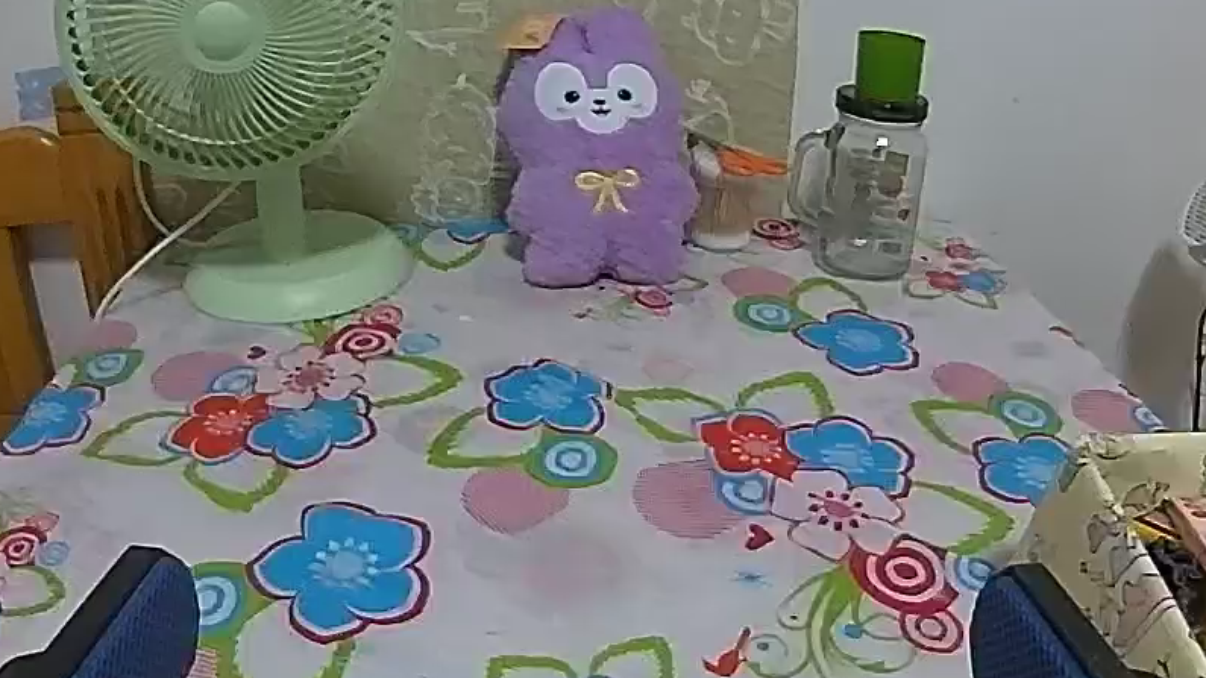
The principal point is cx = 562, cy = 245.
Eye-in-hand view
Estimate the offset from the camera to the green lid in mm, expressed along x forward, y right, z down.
(642, 223, -172)

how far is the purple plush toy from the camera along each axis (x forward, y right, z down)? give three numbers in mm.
(671, 7, -131)

